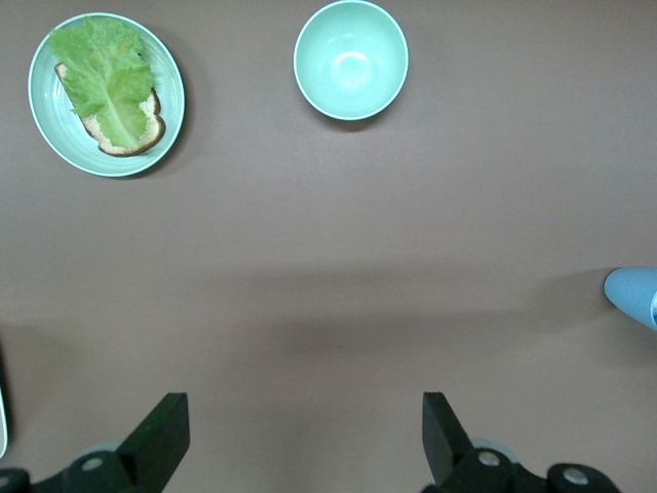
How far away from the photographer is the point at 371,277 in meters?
0.560

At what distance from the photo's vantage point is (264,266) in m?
0.559

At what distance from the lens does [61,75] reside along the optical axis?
503 millimetres

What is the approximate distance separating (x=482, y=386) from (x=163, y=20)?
0.670 metres

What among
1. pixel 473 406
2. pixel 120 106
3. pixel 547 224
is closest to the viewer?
pixel 120 106

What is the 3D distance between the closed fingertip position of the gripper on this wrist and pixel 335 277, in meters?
0.397

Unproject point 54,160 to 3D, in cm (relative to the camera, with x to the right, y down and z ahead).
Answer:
(-38.0, -12.4, 54.1)

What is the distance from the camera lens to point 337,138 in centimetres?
53.1

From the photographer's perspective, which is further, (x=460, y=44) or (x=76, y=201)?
(x=76, y=201)

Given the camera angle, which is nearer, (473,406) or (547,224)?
(547,224)

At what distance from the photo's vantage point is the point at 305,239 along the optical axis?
1.813 feet

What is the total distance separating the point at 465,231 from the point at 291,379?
0.329m

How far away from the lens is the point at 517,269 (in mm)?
555

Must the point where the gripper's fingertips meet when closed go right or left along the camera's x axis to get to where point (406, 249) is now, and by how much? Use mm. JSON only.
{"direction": "right", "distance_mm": 113}

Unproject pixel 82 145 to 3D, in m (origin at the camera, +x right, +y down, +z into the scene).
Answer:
(-0.333, -0.141, 0.527)

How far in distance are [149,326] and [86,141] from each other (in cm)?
26.8

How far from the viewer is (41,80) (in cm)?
51.1

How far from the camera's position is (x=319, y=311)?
0.569 metres

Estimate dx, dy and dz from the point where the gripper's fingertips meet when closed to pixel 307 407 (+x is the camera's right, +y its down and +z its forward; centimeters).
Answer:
(-2.6, 17.1, 42.9)

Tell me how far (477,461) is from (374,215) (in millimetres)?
456

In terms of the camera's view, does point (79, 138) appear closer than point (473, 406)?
Yes

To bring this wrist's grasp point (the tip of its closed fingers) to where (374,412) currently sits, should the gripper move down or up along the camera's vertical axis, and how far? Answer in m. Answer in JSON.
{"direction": "down", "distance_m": 0.179}

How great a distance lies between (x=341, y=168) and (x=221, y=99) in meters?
0.184

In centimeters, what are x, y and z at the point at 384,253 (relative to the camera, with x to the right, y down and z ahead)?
(7.3, 0.3, 55.4)

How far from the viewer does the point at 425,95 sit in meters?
0.520

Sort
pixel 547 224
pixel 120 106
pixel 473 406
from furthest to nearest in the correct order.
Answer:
1. pixel 473 406
2. pixel 547 224
3. pixel 120 106

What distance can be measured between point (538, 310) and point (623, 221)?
0.546ft
